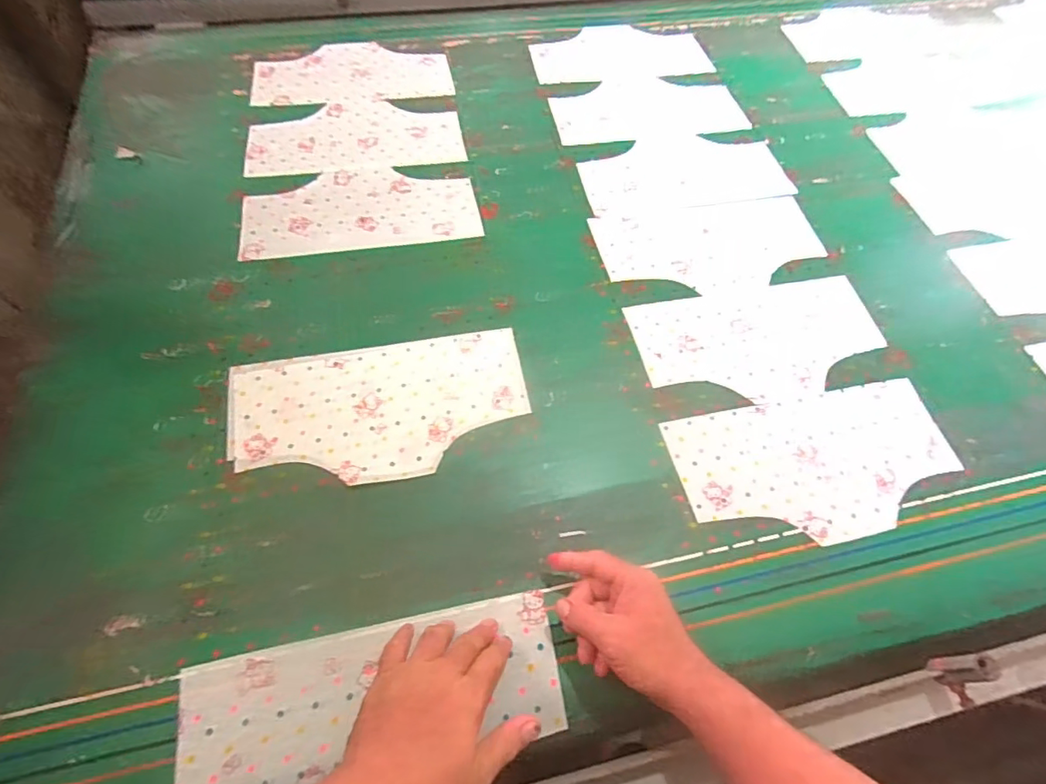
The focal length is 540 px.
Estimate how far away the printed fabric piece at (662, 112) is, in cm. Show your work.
Opposite edges: (552, 117), (737, 102)
True span ~ 31.0 cm
Apparent span = sqrt((737 - 552)**2 + (117 - 102)**2) = 186 px
Depth = focal length * true span / apparent span = 540 * 31.0 / 186 = 90.0 cm
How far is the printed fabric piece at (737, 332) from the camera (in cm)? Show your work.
Opposite edges: (643, 363), (878, 327)
True span ~ 30.4 cm
Apparent span = sqrt((878 - 643)**2 + (363 - 327)**2) = 238 px
Depth = focal length * true span / apparent span = 540 * 30.4 / 238 = 69.0 cm
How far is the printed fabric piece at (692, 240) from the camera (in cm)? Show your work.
Opposite edges: (601, 261), (817, 238)
True span ~ 31.1 cm
Apparent span = sqrt((817 - 601)**2 + (261 - 238)**2) = 217 px
Depth = focal length * true span / apparent span = 540 * 31.1 / 217 = 77.4 cm
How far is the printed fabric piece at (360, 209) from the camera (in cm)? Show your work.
Opposite edges: (240, 223), (476, 199)
True span ~ 33.9 cm
Apparent span = sqrt((476 - 240)**2 + (223 - 199)**2) = 237 px
Depth = focal length * true span / apparent span = 540 * 33.9 / 237 = 77.2 cm
